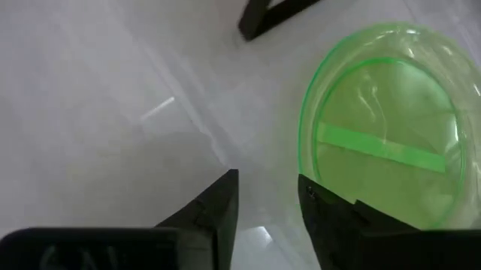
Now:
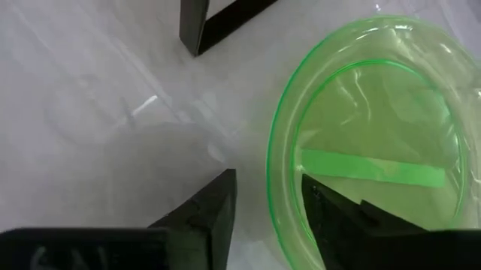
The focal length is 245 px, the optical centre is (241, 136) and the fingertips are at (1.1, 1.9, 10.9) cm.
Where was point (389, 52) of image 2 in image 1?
[400, 52]
